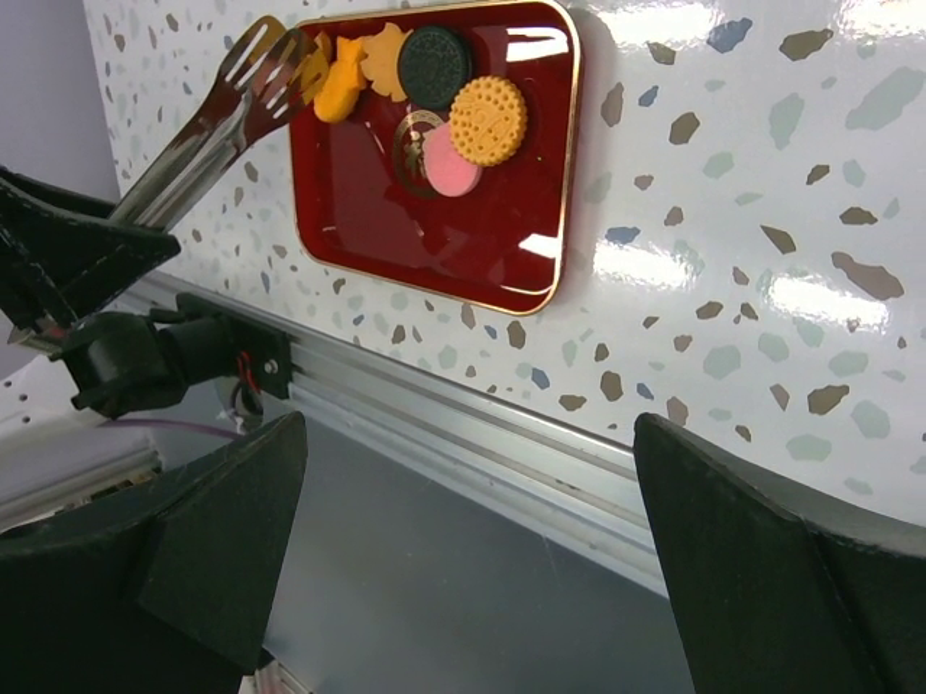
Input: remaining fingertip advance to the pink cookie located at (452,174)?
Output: About 23.1 centimetres
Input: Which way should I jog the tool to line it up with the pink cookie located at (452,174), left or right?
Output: Left
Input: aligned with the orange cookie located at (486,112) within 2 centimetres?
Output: Nope
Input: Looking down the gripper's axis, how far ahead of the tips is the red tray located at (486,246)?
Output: About 20.5 centimetres
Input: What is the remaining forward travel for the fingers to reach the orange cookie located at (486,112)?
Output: About 22.7 centimetres
